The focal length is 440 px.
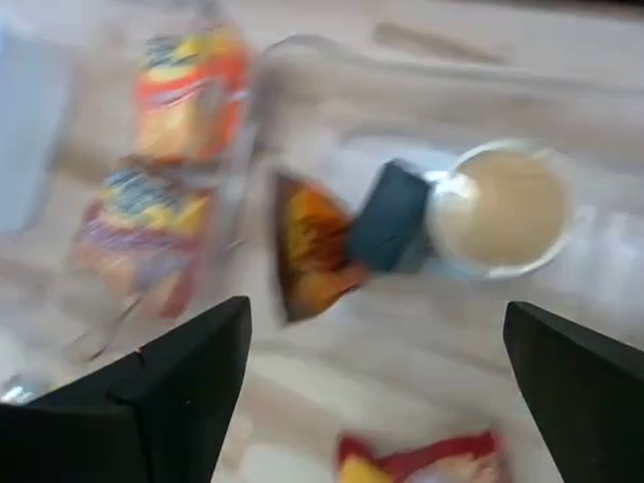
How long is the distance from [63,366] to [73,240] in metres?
0.12

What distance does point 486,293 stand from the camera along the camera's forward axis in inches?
11.29

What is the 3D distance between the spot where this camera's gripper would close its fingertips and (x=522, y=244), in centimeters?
9.6

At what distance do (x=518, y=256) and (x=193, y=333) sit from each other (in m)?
0.14

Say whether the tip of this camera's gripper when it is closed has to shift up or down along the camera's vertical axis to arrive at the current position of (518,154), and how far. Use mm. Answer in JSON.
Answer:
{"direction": "up", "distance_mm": 56}

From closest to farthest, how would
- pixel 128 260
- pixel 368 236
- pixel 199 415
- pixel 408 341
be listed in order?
1. pixel 199 415
2. pixel 368 236
3. pixel 408 341
4. pixel 128 260

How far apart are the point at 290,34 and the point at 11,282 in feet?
1.26

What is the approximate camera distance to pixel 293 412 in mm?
334

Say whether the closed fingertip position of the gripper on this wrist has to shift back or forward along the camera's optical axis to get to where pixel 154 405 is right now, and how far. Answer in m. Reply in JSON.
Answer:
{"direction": "back", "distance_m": 0.046}

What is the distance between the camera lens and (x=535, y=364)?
0.289 feet

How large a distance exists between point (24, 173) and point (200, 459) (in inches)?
18.05

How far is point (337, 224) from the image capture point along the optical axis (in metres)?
0.26

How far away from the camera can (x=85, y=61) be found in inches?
17.65

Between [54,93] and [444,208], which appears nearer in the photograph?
[444,208]

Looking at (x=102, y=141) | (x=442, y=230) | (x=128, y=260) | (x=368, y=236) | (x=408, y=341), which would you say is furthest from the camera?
(x=102, y=141)

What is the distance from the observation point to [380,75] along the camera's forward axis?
1.073ft

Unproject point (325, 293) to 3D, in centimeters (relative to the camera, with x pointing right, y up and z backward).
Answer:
(0.2, -2.9, -24.3)

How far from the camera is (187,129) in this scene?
1.088 ft

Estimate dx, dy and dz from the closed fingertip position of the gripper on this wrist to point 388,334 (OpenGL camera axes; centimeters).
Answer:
(3.3, -4.8, -20.2)

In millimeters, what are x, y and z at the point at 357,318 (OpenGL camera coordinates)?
(27, -57, -320)

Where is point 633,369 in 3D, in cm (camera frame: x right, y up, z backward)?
(4.9, -2.0, -6.6)

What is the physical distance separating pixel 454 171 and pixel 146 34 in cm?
36.1

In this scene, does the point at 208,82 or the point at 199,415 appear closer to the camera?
the point at 199,415

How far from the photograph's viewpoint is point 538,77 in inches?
11.18

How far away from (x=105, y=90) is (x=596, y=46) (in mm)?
423

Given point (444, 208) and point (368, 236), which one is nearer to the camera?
point (444, 208)

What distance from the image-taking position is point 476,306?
0.946 feet
